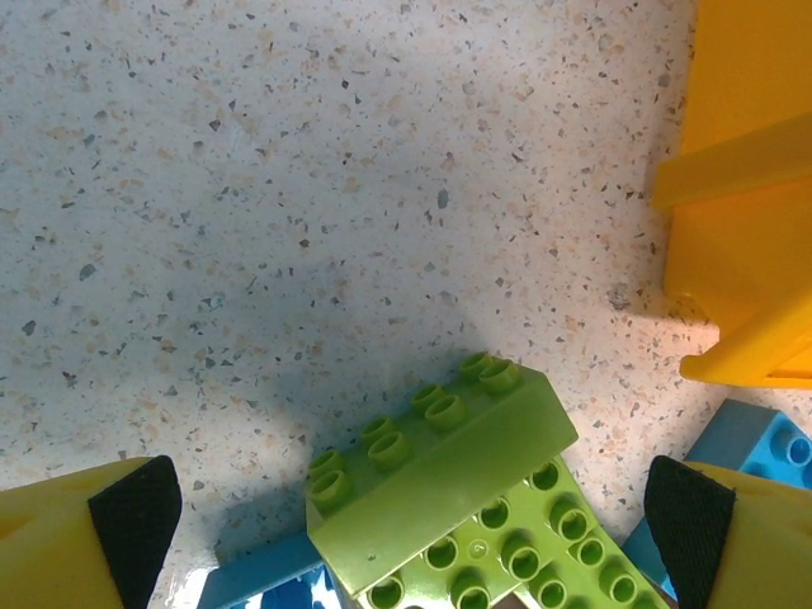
Input: If sunlight bounced off a mirror at the blue brick at (749, 438) and landed on the long lime green studded brick at (454, 508), which way in the frame would the reflected light travel, right or left?
Output: Left
Input: After the wrist spins the camera half a turn around its viewing axis, where would the blue brick at (749, 438) be relative to the long lime green studded brick at (454, 508): left or right?
Output: Left
